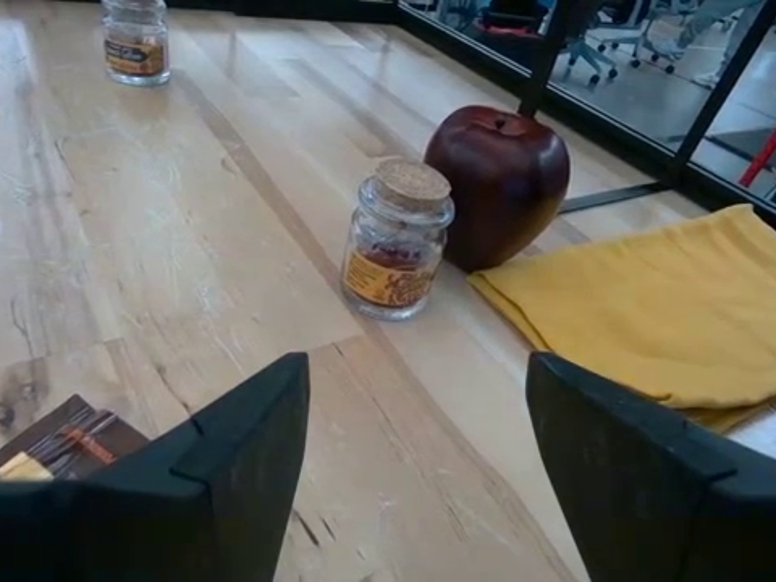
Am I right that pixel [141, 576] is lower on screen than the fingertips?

Yes.

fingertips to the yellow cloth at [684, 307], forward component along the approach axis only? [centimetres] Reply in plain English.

The gripper's remaining advance to be level with the yellow cloth at [684, 307] is 15.4 cm.

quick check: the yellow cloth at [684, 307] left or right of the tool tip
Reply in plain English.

In the photo, the yellow cloth at [684, 307] is found to the right of the gripper.

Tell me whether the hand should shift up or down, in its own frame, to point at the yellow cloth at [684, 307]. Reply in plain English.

To aim directly at the yellow cloth at [684, 307], the end effector must shift, in its own frame, down.

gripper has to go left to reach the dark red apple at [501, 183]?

No.

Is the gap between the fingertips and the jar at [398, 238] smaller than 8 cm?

No.

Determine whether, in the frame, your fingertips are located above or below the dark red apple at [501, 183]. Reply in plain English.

In the frame, the fingertips are below the dark red apple at [501, 183].

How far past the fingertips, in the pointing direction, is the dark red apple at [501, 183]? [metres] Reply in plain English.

Counting only the direction the gripper points, the dark red apple at [501, 183] is ahead of the jaw tips by 0.129 m.

